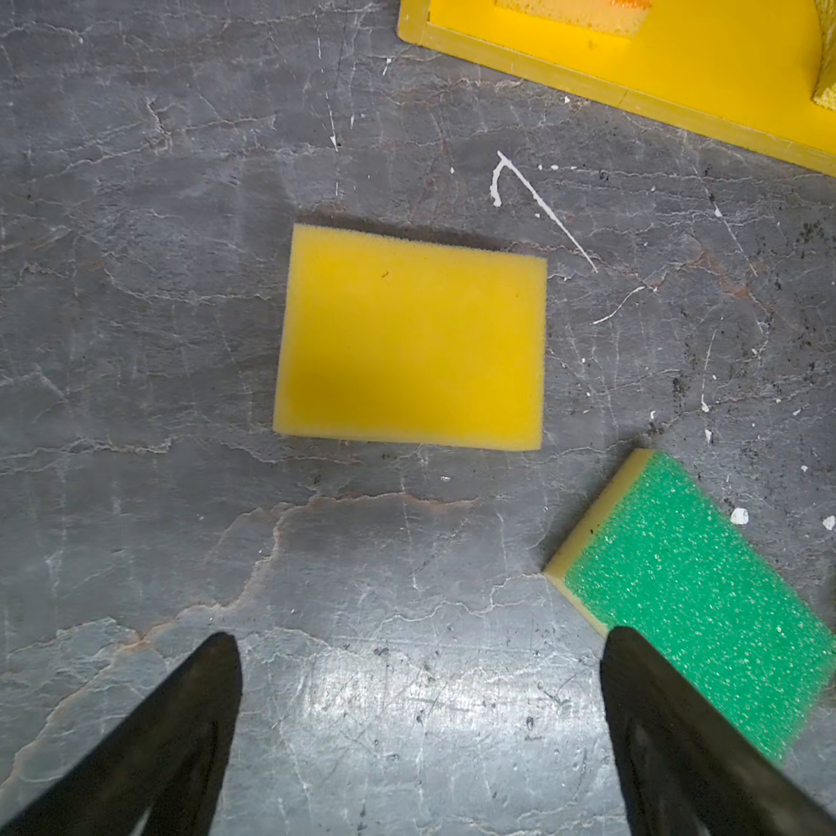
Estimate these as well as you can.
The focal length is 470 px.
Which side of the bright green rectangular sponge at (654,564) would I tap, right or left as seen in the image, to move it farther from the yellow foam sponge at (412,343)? Left
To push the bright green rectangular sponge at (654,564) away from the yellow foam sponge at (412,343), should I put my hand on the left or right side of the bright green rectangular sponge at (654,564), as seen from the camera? Left
